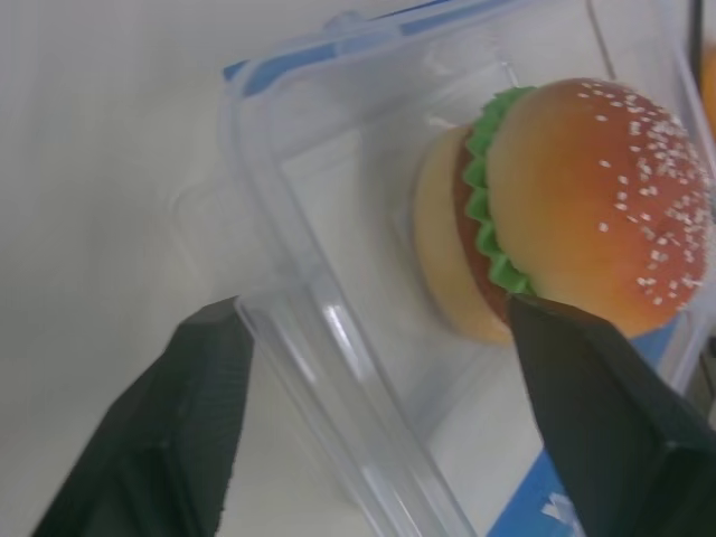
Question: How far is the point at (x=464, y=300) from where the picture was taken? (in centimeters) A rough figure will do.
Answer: Around 14 cm.

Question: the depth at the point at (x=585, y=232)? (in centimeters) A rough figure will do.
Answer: 12 cm from the camera.

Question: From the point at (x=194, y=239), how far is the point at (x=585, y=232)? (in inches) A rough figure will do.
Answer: The distance is about 4 in.

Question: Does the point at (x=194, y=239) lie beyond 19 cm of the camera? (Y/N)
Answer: N

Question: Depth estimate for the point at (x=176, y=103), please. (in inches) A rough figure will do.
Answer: Looks like 4 in.

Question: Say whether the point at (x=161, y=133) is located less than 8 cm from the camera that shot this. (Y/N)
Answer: N

